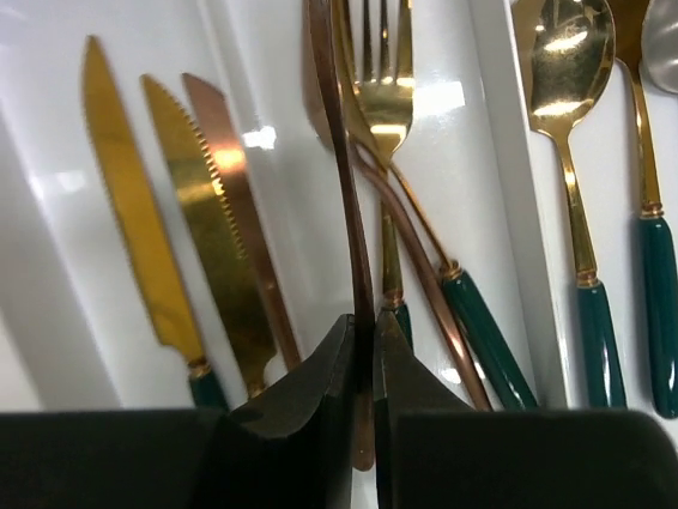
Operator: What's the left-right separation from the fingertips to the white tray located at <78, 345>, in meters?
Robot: 0.101 left
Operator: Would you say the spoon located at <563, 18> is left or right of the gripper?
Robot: right
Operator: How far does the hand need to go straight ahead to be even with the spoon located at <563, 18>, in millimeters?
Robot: 72
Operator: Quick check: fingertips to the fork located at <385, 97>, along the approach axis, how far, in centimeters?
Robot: 5.9
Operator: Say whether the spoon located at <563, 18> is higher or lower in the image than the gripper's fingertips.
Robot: higher
